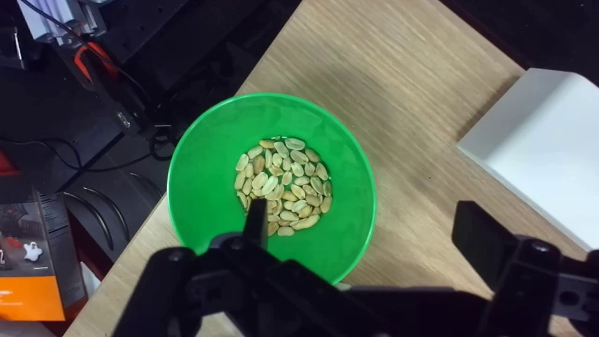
- How much distance separates the camera from the point at [215, 277], in meters? Format: JSON
- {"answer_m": 0.111}
- What's the depth of the point at [244, 40] in this frame, in meters? Format: JSON
- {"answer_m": 0.329}
- How far is the point at [135, 63] from the point at [244, 40], in meters? Format: JSON
- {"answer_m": 0.111}
- From where this photo was taken, how far away is the point at [392, 267], in meters? Format: JSON
- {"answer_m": 0.326}
- Tell me how far into the scene the point at [181, 252] sits, measured from the camera. Use meters. Format: JSON
- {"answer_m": 0.108}
